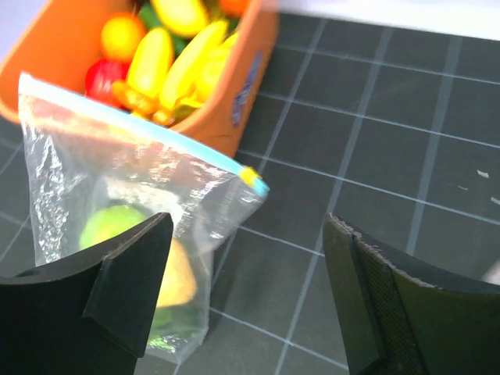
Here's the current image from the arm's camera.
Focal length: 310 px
jaw tip to the bag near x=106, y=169 distance ... 21.4 cm
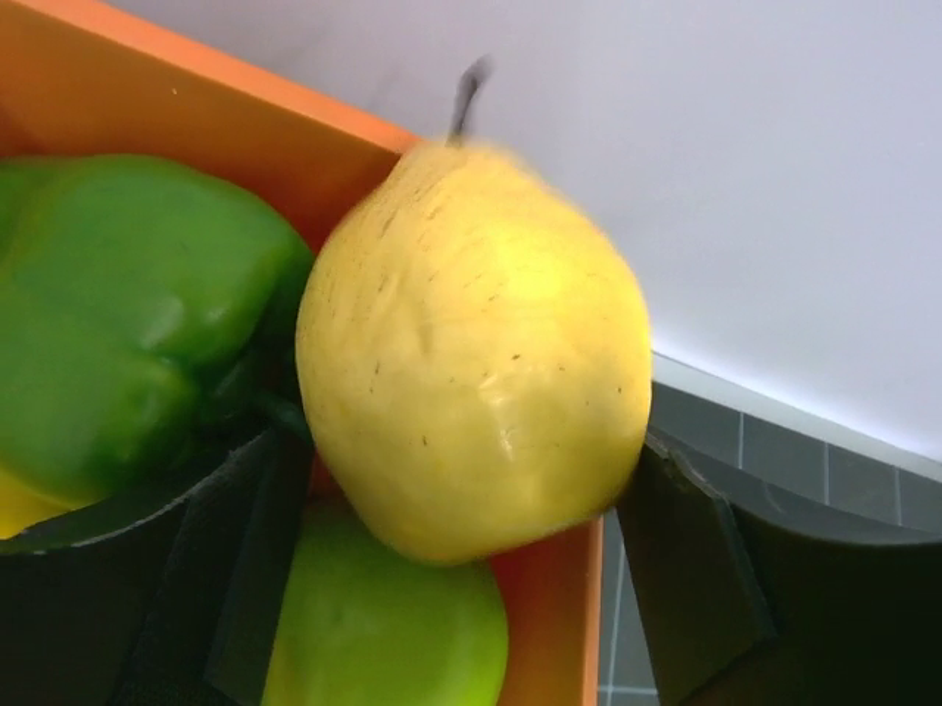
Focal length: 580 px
jaw tip to the yellow pear near x=473, y=352 distance ... 5.5 cm
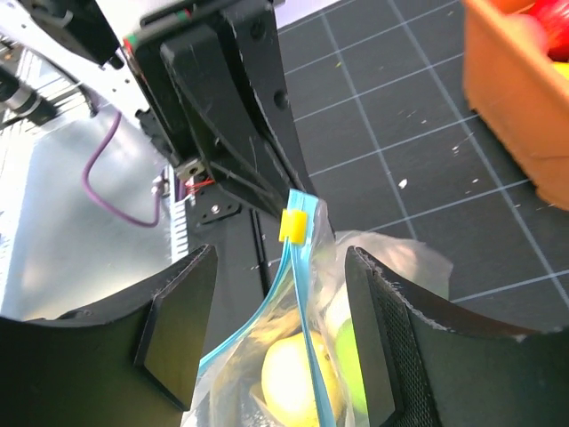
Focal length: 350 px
jaw tip to the apple near x=554, y=15 distance ... 41.0 cm
